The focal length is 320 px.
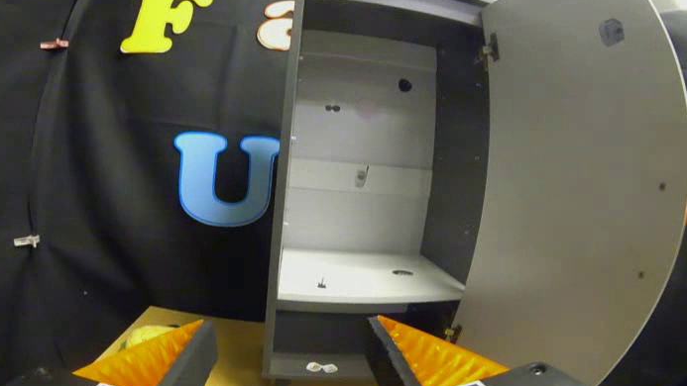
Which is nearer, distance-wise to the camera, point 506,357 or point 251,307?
point 506,357

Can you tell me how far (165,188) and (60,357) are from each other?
0.945m

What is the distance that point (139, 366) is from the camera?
87 millimetres

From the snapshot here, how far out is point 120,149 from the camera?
76.4 cm

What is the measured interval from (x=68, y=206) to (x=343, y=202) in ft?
2.798

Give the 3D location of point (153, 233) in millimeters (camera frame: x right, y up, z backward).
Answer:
(-565, -148, -824)

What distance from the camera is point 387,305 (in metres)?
0.810

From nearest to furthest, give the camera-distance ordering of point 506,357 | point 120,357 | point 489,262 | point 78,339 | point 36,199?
point 120,357, point 506,357, point 489,262, point 36,199, point 78,339

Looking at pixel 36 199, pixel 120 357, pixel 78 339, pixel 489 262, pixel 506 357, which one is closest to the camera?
pixel 120 357

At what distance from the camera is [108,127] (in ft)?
2.416

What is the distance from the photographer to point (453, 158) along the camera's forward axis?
0.695 meters

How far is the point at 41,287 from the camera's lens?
2.121 feet

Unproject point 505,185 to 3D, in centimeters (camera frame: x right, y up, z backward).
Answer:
(27.2, 1.0, -48.4)

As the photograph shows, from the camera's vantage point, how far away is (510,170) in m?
0.473

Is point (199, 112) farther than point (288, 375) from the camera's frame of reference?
Yes

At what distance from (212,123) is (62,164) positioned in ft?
1.732

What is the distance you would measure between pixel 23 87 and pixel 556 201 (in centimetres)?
125.9

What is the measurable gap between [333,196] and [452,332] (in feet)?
1.503

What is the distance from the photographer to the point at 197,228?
85.6cm

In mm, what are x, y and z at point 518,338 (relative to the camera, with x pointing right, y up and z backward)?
(273, -247, -377)

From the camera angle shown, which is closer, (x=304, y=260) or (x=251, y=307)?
(x=304, y=260)

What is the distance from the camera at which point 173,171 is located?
81.8 cm

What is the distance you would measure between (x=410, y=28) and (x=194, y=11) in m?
0.686
